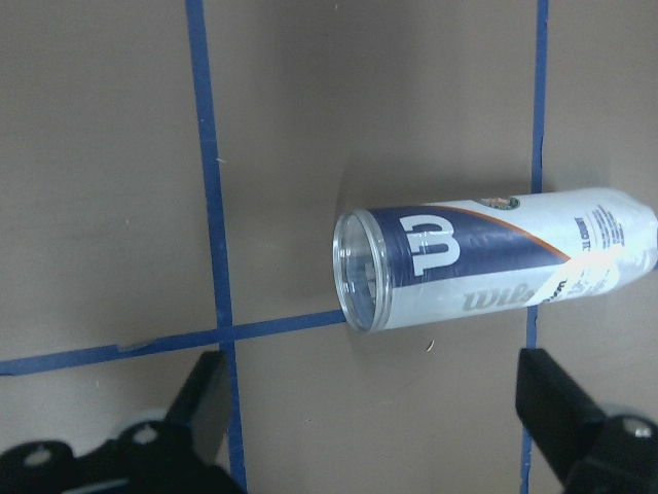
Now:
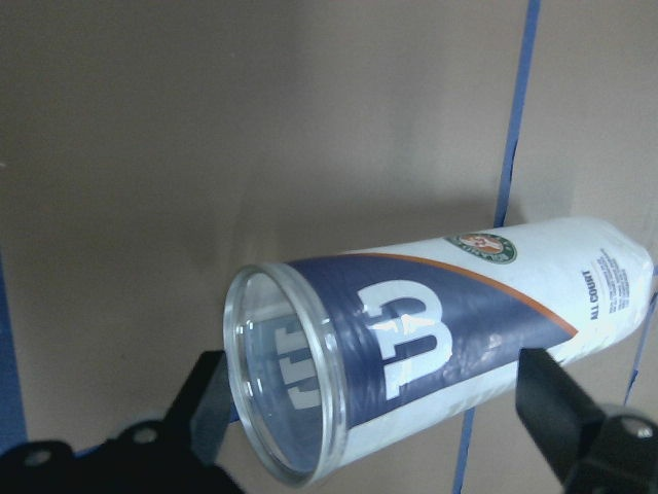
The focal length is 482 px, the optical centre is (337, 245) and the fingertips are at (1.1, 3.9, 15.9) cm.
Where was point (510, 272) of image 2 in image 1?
[510, 214]
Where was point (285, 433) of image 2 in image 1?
[365, 312]
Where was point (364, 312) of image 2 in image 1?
[402, 228]
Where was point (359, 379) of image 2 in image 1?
[397, 263]
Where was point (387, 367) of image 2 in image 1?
[415, 257]
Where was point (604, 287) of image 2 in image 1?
[595, 229]
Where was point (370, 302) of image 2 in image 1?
[406, 224]
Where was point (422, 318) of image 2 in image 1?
[439, 234]
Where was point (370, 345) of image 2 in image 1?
[405, 246]
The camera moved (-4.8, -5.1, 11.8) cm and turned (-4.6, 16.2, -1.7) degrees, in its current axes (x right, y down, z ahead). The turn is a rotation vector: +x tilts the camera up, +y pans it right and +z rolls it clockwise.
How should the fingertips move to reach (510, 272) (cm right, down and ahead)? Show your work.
Match in image 1: (510, 214)
Lens distortion: small
With the camera's turn undone = (510, 214) rotated by (4.6, -16.2, 1.7) degrees = (369, 180)
Disparity in x = 369 − 510 = -141 px
Pixels from centre = 369 − 337 = 32 px
Depth = (focal length × move right − pixels from centre × move ahead) ÷ disparity = (482 × (-4.8) − 32 × 11.8) ÷ (-141) = (-2313.6 − 377.6) ÷ (-141) = -2691.2 ÷ (-141) = 19.1 cm
Right of the camera = (x − centre x) × depth ÷ focal length = (510 − 337) × 19.1 ÷ 482 = 6.9 cm
Down from the camera = (y − centre y) × depth ÷ focal length = (272 − 245) × 19.1 ÷ 482 = 1.1 cm
Offset = (right, down, depth) − fingertips = (6.9, 1.1, 19.1) − (1.1, 3.9, 15.9) = (5.8, -2.8, 3.2) cm
Between the fingers? no
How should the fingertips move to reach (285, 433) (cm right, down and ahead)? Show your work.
Match in image 1: (365, 312)
Lens distortion: small
With the camera's turn undone = (365, 312) rotated by (4.6, -16.2, 1.7) degrees = (226, 273)
Disparity in y = 273 − 433 = -160 px
Pixels from centre = 273 − 245 = 28 px
Depth = (focal length × move down − pixels from centre × move ahead) ÷ disparity = (482 × (-5.1) − 28 × 11.8) ÷ (-160) = (-2458.2 − 330.4) ÷ (-160) = -2788.6 ÷ (-160) = 17.4 cm
Right of the camera = (x − centre x) × depth ÷ focal length = (285 − 337) × 17.4 ÷ 482 = -1.9 cm
Down from the camera = (y − centre y) × depth ÷ focal length = (433 − 245) × 17.4 ÷ 482 = 6.8 cm
Offset = (right, down, depth) − fingertips = (-1.9, 6.8, 17.4) − (1.1, 3.9, 15.9) = (-3.0, 2.9, 1.5) cm
Between the fingers? no
